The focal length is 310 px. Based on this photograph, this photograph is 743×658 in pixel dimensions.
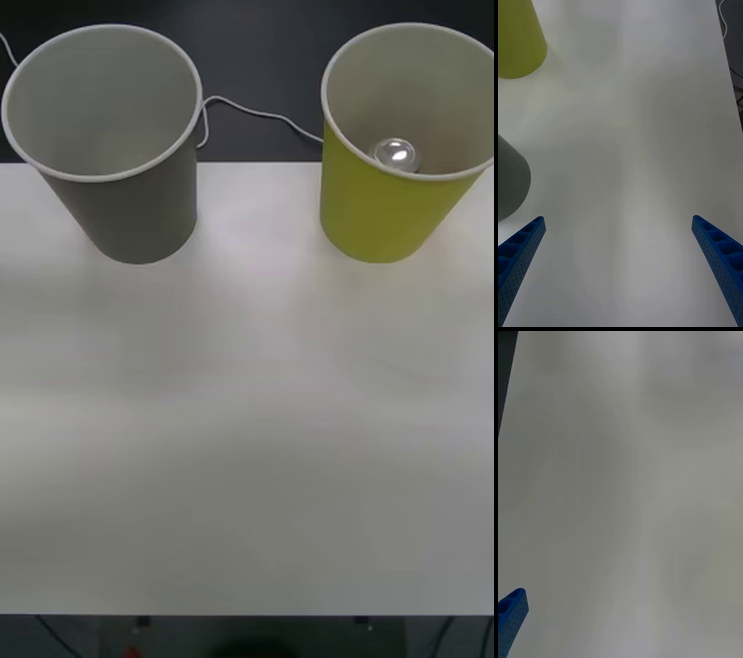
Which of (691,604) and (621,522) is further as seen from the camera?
(621,522)

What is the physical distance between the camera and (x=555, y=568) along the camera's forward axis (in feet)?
1.32

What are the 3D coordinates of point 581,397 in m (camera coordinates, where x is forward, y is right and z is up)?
(0.561, -0.068, 0.170)

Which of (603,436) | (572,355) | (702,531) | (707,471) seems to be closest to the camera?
(702,531)

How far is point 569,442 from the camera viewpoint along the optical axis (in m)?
0.51

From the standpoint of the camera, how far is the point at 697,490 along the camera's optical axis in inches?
17.68

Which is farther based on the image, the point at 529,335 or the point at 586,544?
the point at 529,335

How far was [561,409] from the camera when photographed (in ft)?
1.80

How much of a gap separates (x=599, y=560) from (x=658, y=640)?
0.12m

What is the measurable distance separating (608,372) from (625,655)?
47.9cm

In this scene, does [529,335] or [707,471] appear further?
[529,335]

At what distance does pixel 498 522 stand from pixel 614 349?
1.332ft

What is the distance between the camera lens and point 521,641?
36.1cm

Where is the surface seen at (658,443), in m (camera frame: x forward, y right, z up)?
(0.498, 0.061, 0.081)

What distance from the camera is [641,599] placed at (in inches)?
14.73

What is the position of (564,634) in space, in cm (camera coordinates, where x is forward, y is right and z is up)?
(36.0, -6.4, -16.2)

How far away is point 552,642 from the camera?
356 millimetres

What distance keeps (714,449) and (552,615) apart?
33.2 centimetres

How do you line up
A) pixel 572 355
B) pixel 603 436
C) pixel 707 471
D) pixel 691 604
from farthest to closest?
1. pixel 572 355
2. pixel 603 436
3. pixel 707 471
4. pixel 691 604

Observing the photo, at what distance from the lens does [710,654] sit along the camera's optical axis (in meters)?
0.34

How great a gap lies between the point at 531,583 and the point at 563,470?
17.4 centimetres

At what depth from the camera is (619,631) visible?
357mm

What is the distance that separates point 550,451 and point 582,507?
119 mm
